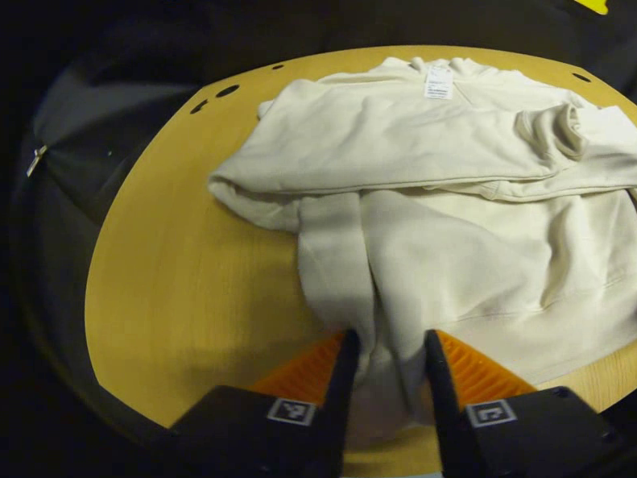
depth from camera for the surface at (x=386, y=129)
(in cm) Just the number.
21

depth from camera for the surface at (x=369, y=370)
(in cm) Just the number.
12

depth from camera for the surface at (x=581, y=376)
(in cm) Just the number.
7

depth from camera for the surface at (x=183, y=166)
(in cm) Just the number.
33

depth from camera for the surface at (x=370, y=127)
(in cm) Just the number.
22

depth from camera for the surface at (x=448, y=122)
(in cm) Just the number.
19

